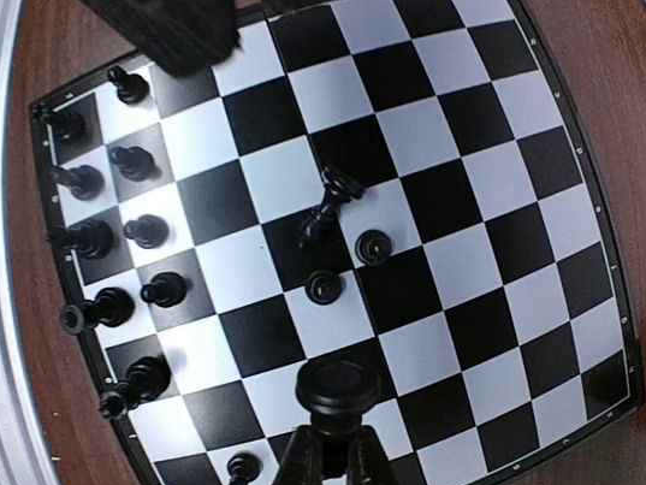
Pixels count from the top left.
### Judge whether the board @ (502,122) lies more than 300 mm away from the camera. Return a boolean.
False

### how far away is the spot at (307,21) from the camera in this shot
17.9 cm.

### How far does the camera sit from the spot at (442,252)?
17.8 cm.

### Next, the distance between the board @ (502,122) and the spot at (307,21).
10.7 cm.

